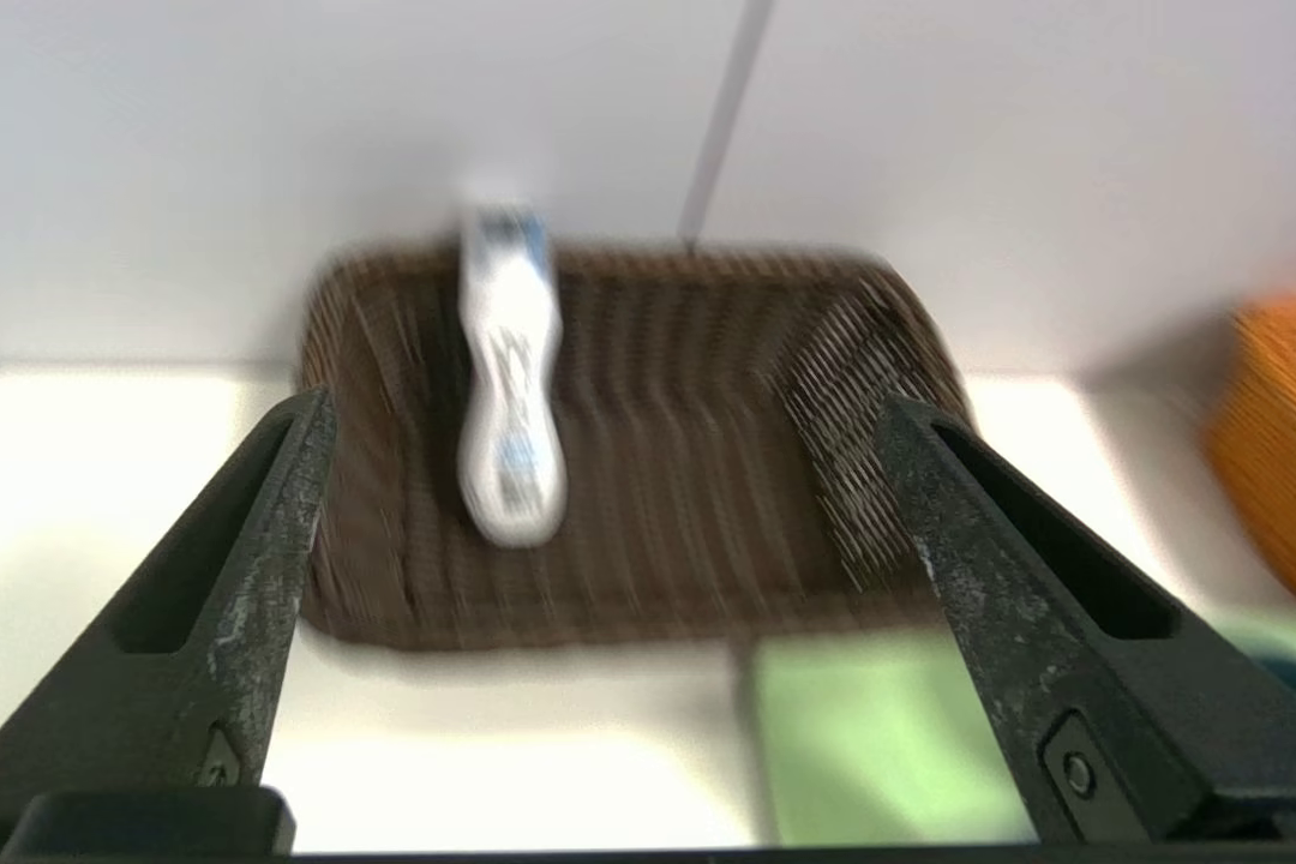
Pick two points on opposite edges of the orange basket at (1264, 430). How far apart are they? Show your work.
Actual size ≈ 14.6 cm
Edge pixels: (1262, 303), (1262, 555)
Size in pixels = 555 - 303 = 252 px
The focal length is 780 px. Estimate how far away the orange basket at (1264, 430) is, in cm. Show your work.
Depth = focal length × actual size / size in pixels = 780 × 14.6 / 252 = 45.2 cm
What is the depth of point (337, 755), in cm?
34.9
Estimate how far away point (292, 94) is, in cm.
32.0
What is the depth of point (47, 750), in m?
0.07
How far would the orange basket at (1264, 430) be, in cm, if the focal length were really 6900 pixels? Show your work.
Depth = focal length × actual size / size in pixels = 6900 × 14.6 / 252 = 399.8 cm
